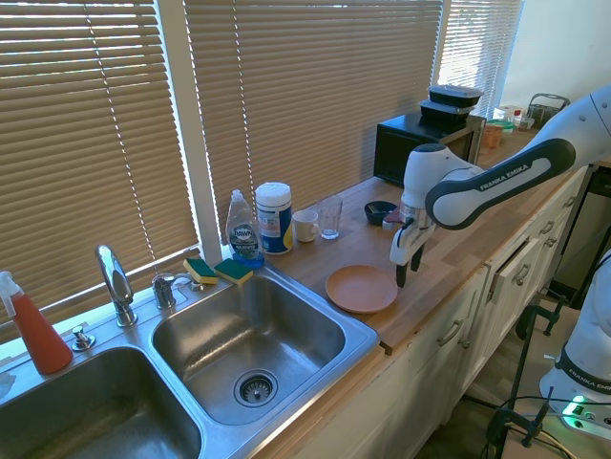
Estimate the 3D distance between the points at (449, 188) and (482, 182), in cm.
5.8
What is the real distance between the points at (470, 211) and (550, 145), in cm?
16.4
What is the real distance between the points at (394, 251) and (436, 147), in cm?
23.9
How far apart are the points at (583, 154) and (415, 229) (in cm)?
34.0
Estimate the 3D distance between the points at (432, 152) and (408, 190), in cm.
10.1
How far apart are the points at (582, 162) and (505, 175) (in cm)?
11.9
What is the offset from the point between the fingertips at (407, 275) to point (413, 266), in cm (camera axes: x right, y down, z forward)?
2.4, -2.2, 2.4
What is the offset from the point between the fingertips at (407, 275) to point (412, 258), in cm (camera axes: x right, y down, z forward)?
1.9, -4.3, 1.6
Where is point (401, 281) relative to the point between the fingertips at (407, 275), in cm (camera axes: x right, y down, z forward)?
-2.6, 0.9, -4.4
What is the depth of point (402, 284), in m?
0.952
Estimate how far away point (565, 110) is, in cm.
65.0
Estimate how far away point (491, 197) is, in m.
0.688
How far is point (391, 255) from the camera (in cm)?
87.1
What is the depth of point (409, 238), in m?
0.846
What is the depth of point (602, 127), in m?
0.605
